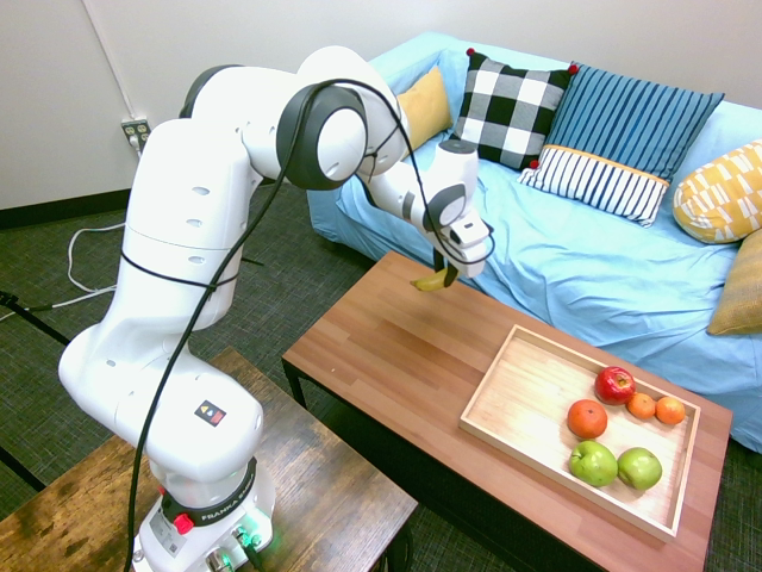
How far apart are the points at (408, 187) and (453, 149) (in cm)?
10.5
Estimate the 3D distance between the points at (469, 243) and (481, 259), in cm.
5.3
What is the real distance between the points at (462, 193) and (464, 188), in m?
0.01
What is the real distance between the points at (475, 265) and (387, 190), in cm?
24.1
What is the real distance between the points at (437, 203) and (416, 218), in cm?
5.1
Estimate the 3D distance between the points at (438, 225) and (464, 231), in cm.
10.4
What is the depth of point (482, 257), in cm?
96.2
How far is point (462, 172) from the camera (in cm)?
85.7
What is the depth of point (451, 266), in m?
1.04
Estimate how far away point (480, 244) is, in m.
0.95
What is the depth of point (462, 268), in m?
0.99
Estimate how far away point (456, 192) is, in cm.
84.1
